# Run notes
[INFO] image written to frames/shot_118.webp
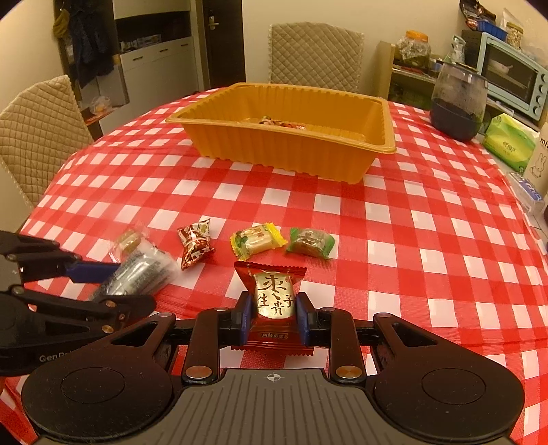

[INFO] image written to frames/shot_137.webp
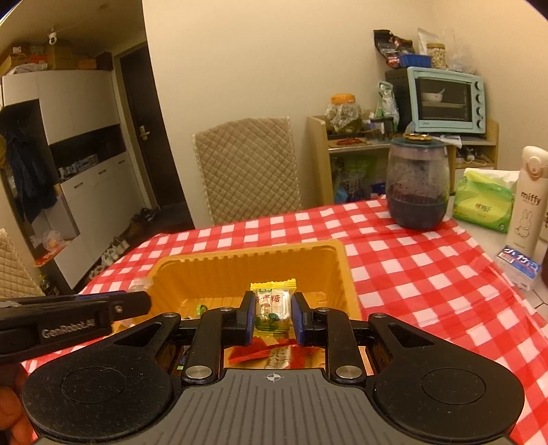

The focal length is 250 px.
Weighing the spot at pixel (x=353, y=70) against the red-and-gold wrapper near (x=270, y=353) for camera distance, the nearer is the red-and-gold wrapper near (x=270, y=353).
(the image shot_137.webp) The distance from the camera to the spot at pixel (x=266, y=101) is 1144 mm.
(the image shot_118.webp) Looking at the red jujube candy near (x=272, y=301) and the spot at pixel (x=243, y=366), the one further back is the spot at pixel (x=243, y=366).
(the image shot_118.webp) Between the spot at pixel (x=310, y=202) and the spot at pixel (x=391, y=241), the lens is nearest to the spot at pixel (x=391, y=241).
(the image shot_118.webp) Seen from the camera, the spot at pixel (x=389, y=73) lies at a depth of 778 mm.
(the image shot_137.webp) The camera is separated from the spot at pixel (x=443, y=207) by 386 mm.
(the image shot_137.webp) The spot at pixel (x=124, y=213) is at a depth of 2522 mm.
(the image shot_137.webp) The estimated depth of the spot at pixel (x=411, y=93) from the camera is 837 mm.
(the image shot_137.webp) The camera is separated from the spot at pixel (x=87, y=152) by 2085 mm.
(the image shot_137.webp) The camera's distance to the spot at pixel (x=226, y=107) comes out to 1161 mm.
